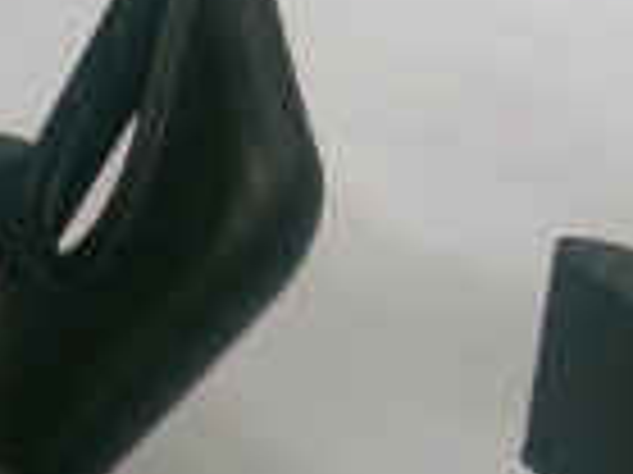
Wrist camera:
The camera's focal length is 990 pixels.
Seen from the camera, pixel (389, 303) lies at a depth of 29.1 cm.
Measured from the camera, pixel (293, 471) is 26.6 cm away.
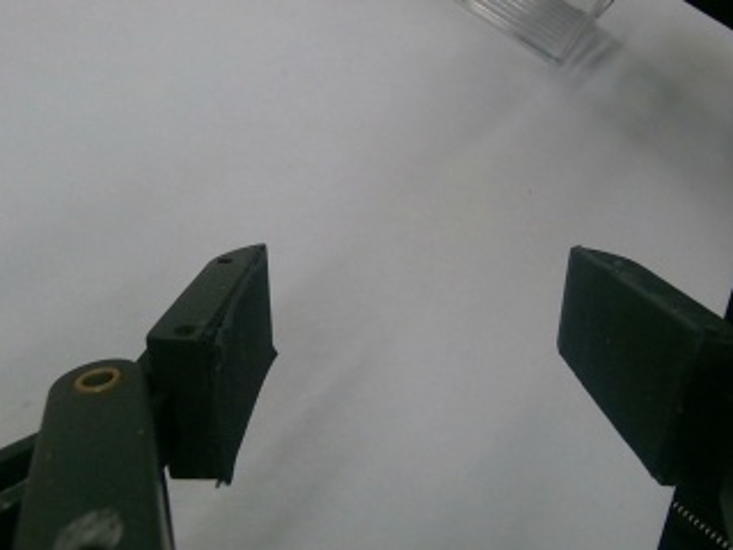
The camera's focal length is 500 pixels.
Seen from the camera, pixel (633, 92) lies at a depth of 34.4 cm.
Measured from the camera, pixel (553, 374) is 20.3 cm away.
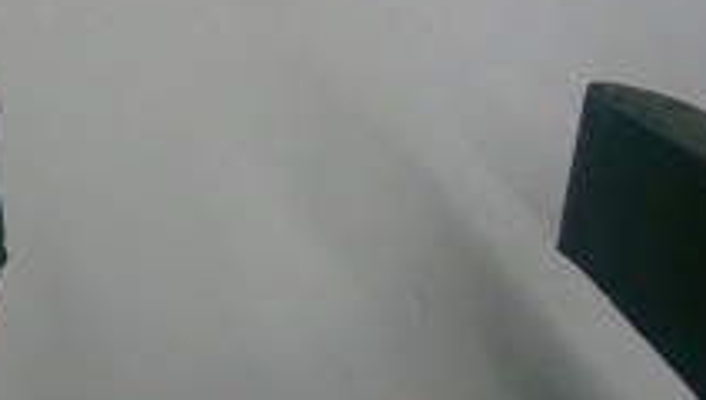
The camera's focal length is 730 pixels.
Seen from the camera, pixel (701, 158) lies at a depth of 8.1 cm.
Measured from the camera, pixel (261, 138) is 16.4 cm away.
